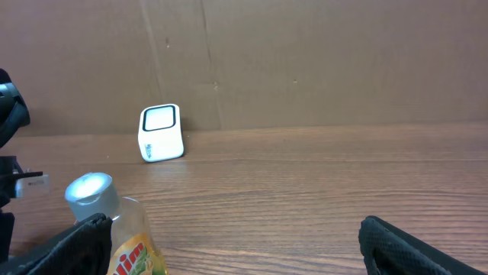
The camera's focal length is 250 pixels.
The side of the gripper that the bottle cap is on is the left.
